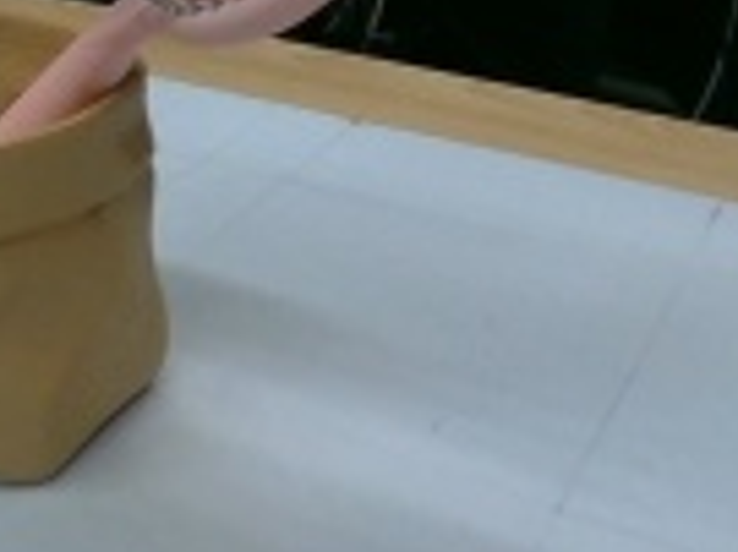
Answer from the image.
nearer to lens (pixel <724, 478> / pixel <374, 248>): Pixel <724, 478>
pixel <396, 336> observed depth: 29.3 cm
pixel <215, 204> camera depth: 34.7 cm
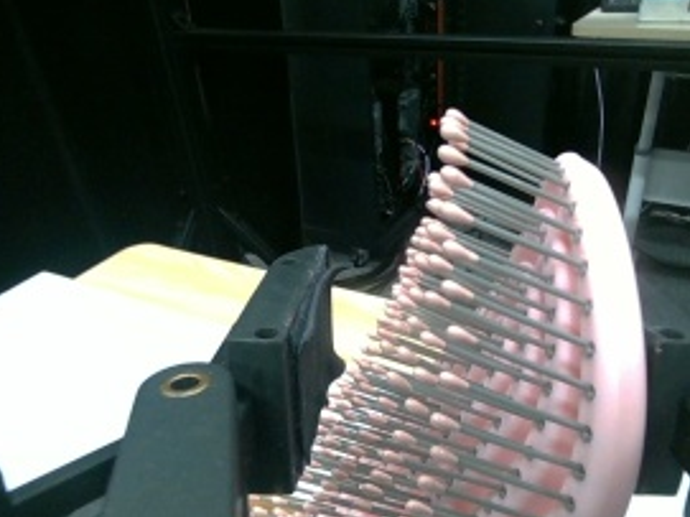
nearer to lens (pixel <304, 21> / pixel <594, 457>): Pixel <594, 457>
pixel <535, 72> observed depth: 139.3 cm
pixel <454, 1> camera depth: 174.5 cm
